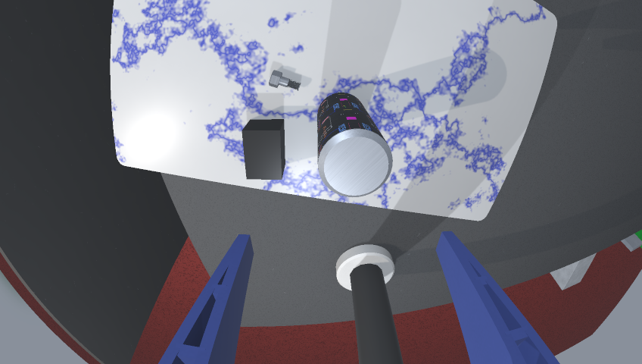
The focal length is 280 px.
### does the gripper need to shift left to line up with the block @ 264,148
Yes

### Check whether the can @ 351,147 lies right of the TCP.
Yes

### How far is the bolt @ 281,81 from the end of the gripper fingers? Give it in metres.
~0.223 m

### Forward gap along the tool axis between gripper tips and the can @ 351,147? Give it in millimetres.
~96 mm

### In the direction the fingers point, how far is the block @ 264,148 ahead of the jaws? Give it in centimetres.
~18.8 cm

